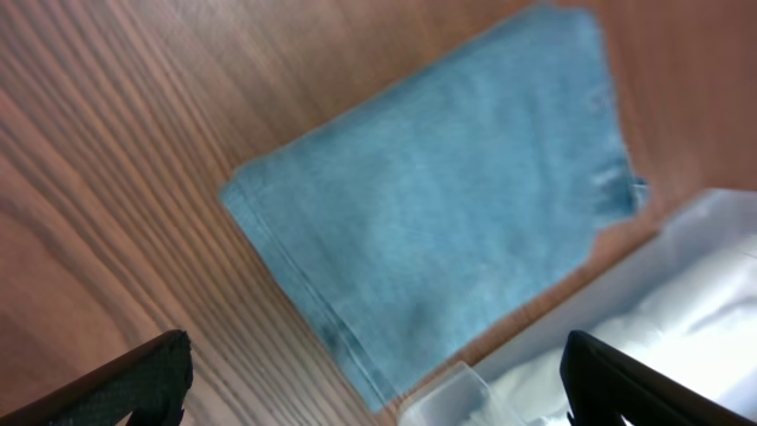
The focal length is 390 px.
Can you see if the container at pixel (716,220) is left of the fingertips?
nope
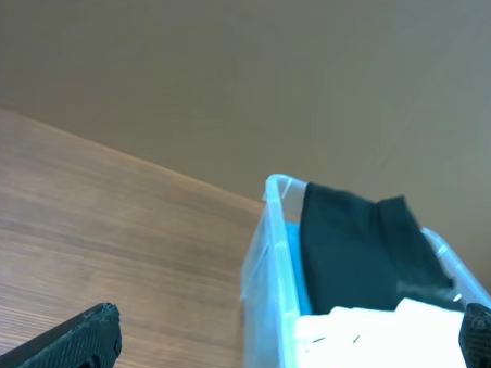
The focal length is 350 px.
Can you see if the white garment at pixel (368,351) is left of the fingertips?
nope
